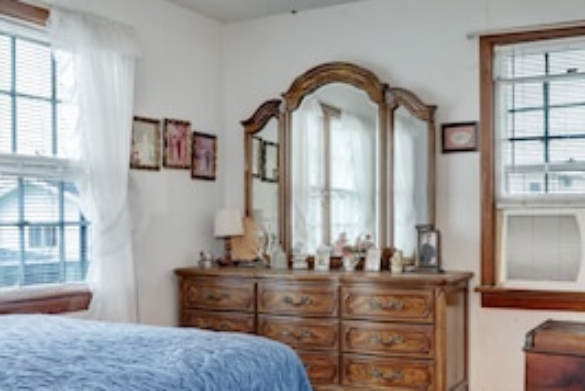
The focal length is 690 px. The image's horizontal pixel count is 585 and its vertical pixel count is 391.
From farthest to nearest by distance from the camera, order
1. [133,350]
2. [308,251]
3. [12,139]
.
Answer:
[308,251] → [12,139] → [133,350]

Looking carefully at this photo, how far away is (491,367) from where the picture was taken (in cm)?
404

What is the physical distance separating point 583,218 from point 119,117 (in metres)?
2.67

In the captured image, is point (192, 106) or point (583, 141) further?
point (192, 106)

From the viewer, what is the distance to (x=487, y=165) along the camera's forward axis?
13.4ft

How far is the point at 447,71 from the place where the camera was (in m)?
4.24

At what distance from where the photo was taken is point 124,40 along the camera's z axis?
4079 millimetres

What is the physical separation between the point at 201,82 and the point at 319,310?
6.00 ft

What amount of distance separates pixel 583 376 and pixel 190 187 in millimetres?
2712

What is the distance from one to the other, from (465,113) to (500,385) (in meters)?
1.66

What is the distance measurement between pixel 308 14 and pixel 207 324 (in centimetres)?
215

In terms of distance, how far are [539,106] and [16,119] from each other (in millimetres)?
2867

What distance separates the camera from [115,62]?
4.03m

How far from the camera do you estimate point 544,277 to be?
12.7 ft

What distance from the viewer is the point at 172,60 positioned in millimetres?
4592

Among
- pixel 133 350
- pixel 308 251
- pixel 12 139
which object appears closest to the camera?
pixel 133 350

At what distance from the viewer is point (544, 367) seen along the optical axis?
10.8ft

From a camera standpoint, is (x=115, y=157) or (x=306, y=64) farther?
(x=306, y=64)

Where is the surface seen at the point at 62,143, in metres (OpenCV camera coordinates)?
(-1.23, -0.27, 3.88)

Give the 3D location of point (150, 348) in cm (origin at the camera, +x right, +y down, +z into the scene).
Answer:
(-50, 55, 247)

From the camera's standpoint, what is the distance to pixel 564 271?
382 centimetres

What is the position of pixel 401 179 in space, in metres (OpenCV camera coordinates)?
(0.69, -0.09, 4.26)
